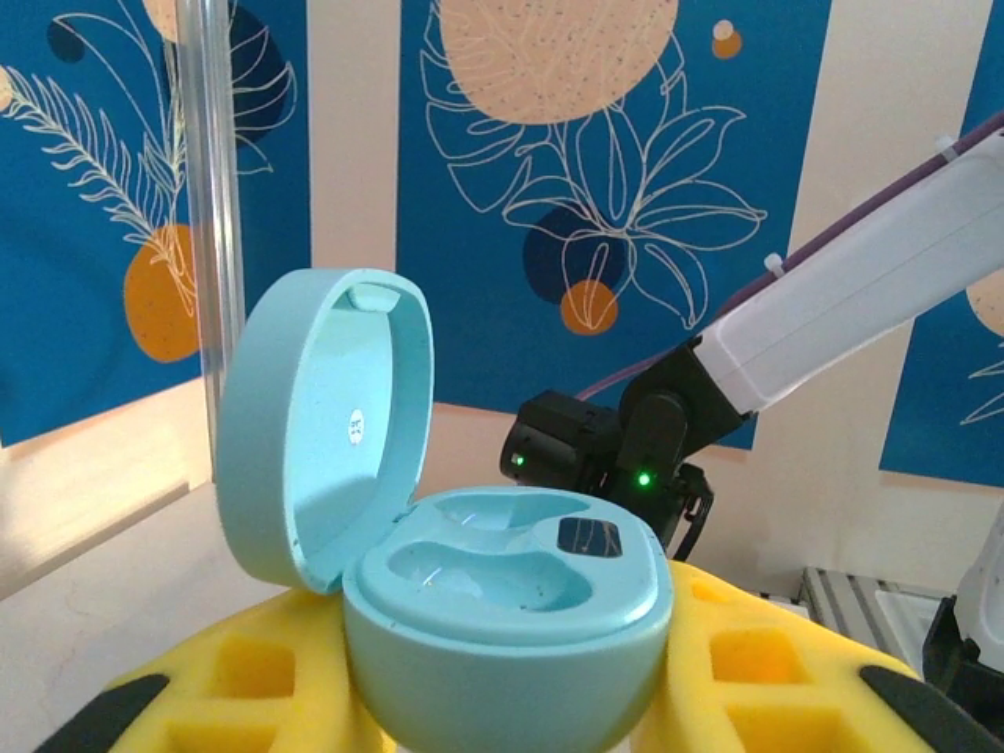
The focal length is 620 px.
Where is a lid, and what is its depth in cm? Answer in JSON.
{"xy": [325, 407], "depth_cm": 8.9}
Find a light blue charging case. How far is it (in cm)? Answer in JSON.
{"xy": [549, 631], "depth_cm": 6.0}
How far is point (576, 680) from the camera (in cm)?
6.0
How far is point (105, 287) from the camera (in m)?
0.633
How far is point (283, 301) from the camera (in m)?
0.070
